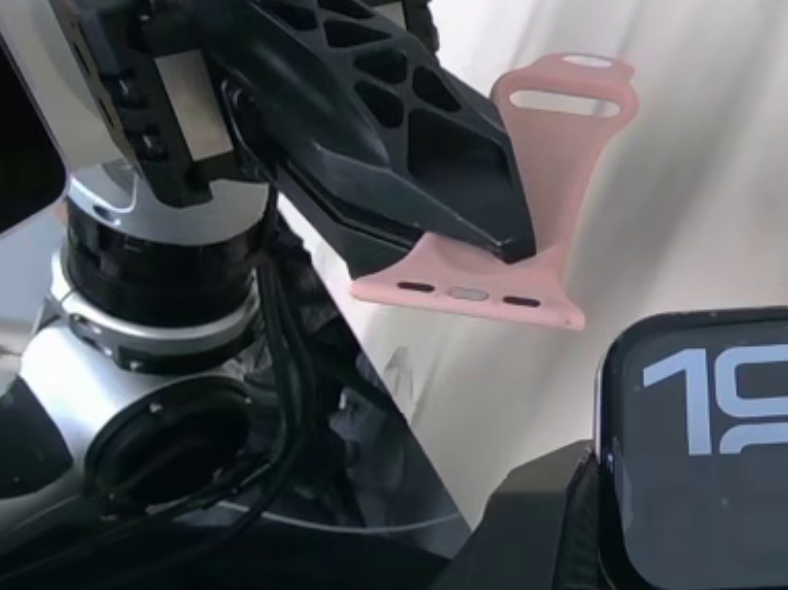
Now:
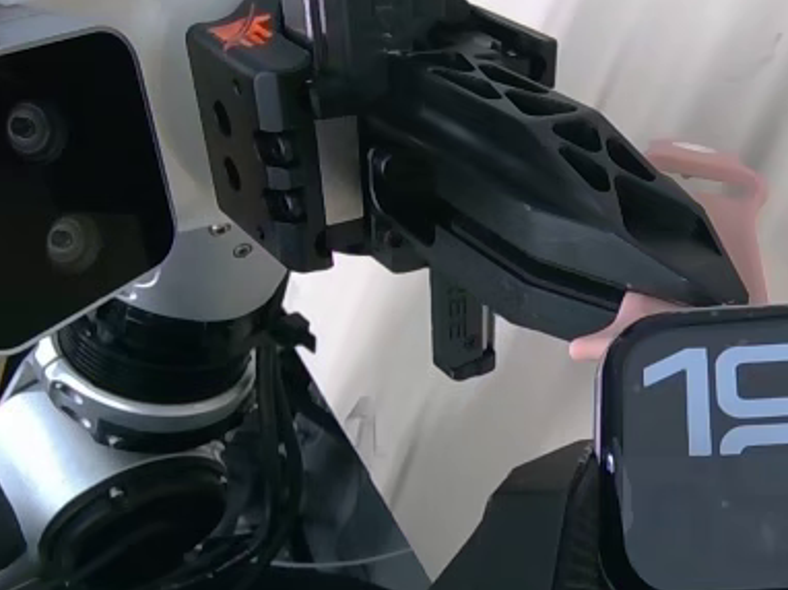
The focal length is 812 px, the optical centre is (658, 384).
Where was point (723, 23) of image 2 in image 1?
out of view
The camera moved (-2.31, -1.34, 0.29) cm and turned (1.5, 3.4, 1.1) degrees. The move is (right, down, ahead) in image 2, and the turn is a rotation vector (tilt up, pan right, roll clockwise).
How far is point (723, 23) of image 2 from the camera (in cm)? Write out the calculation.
Match in image 1: out of view, so can't triangulate
Depth by eye ≈ 26.4 cm
